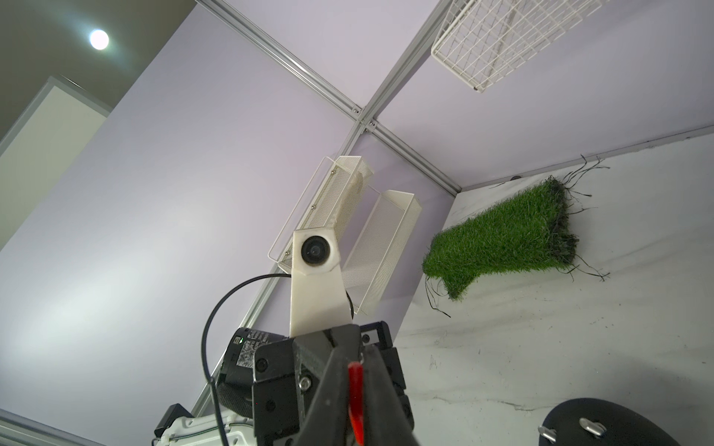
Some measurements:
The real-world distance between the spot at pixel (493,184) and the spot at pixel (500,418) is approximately 51.2 cm.
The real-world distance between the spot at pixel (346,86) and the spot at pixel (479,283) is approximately 60.1 cm.
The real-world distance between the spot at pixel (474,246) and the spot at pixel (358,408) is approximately 54.0 cm.
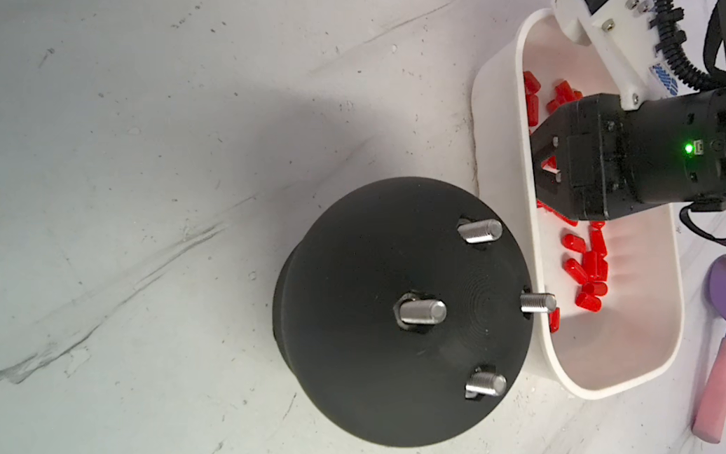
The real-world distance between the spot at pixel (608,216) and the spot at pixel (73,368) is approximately 25.8 cm.
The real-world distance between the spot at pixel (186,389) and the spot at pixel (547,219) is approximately 26.6 cm.
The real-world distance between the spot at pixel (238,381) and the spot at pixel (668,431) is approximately 39.5 cm.
